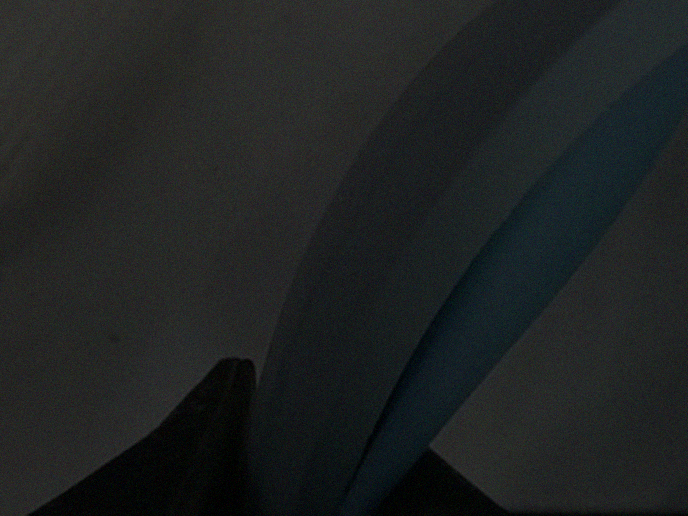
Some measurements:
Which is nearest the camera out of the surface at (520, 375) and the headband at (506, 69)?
Measured from the camera, the closer of the surface at (520, 375) and the headband at (506, 69) is the headband at (506, 69).
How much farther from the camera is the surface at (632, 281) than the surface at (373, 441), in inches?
The depth of the surface at (632, 281) exceeds that of the surface at (373, 441) by 6.0 inches.
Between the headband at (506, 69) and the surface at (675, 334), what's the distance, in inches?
A string stretched from the headband at (506, 69) to the surface at (675, 334) would measure 7.1 inches.
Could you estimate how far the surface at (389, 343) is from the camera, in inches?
The distance between the camera and the surface at (389, 343) comes out to 3.1 inches.
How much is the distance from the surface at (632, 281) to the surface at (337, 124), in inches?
The distance of the surface at (632, 281) from the surface at (337, 124) is about 3.5 inches.
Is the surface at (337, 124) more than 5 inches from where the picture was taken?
yes
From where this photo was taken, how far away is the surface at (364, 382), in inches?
The surface at (364, 382) appears at a camera distance of 3.2 inches.
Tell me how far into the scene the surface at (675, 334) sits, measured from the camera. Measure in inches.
The camera depth at the surface at (675, 334) is 9.5 inches.
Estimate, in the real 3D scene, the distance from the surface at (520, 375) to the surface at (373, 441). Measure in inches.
Straight-line distance, the surface at (520, 375) to the surface at (373, 441): 6.3 inches.
